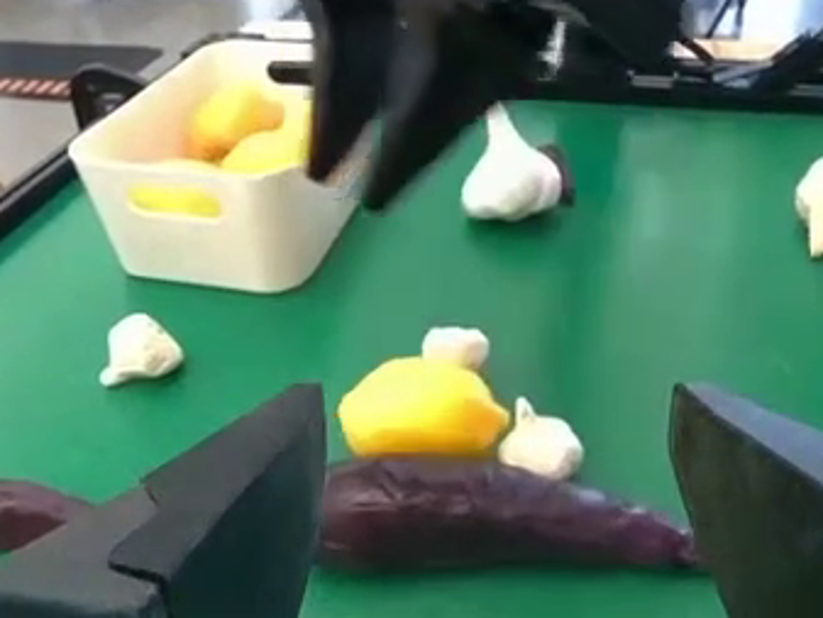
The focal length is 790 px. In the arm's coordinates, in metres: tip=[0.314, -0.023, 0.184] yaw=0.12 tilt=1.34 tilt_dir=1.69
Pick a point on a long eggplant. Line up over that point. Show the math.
Long eggplant: at (492, 519)
Where the gripper would land: below the picture
Error right in the picture: about 0.012 m
Error up in the picture: about 0.123 m
Picture right, in the arm's axes = (cos(yaw), sin(yaw)) = (cos(0.12), sin(0.12)) = (0.993, 0.120)
Picture up, in the arm's axes = (-sin(yaw), cos(yaw)) = (-0.120, 0.993)
Move = error right * picture right + error up * picture up = 0.012 * (0.993, 0.120) + 0.123 * (-0.120, 0.993) = (-0.003, 0.124) m
Goal = tip + move = (0.314, -0.023) + (-0.003, 0.124) = (0.311, 0.101) m
Length of the move = sqrt((-0.003)^2 + 0.124^2) = 0.124 m
Lined up before the move (within 0.02 m)? 0.124 >= 0.02, so no
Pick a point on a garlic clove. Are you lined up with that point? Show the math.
Garlic clove: at (543, 440)
Where the gripper would land: below the picture
Error right in the picture: about 0.037 m
Error up in the picture: about 0.166 m
Picture right, in the arm's axes = (cos(yaw), sin(yaw)) = (cos(0.12), sin(0.12)) = (0.993, 0.120)
Picture up, in the arm's axes = (-sin(yaw), cos(yaw)) = (-0.120, 0.993)
Move = error right * picture right + error up * picture up = 0.037 * (0.993, 0.120) + 0.166 * (-0.120, 0.993) = (0.017, 0.169) m
Goal = tip + move = (0.314, -0.023) + (0.017, 0.169) = (0.331, 0.146) m
Length of the move = sqrt(0.017^2 + 0.169^2) = 0.170 m
Lined up (within 0.02 m)? 0.170 >= 0.02, so no
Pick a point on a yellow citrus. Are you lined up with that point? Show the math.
Yellow citrus: at (421, 406)
Where the gripper would land: below the picture
Error right in the picture: about -0.014 m
Error up in the picture: about 0.173 m
Picture right, in the arm's axes = (cos(yaw), sin(yaw)) = (cos(0.12), sin(0.12)) = (0.993, 0.120)
Picture up, in the arm's axes = (-sin(yaw), cos(yaw)) = (-0.120, 0.993)
Move = error right * picture right + error up * picture up = -0.014 * (0.993, 0.120) + 0.173 * (-0.120, 0.993) = (-0.035, 0.170) m
Goal = tip + move = (0.314, -0.023) + (-0.035, 0.170) = (0.279, 0.147) m
Length of the move = sqrt((-0.035)^2 + 0.170^2) = 0.174 m
Lined up (within 0.02 m)? 0.174 >= 0.02, so no
